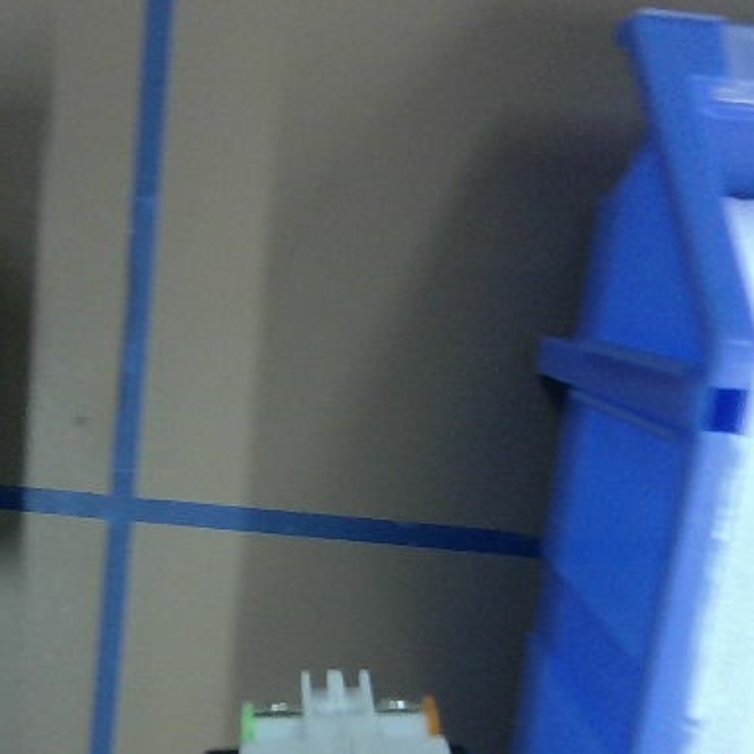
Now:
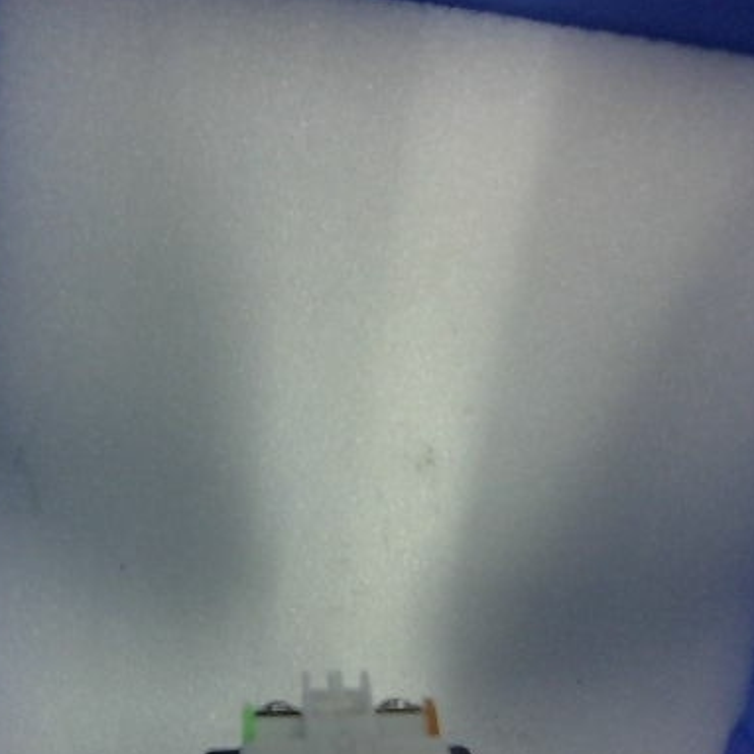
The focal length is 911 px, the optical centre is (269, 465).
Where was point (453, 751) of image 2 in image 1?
on the gripper
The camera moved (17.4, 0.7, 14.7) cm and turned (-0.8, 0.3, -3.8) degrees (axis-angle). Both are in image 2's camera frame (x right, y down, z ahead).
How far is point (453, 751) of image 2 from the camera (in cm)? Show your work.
Same point in image 1: it moves with the camera, so can't triangulate
Estimated depth: about 15.2 cm
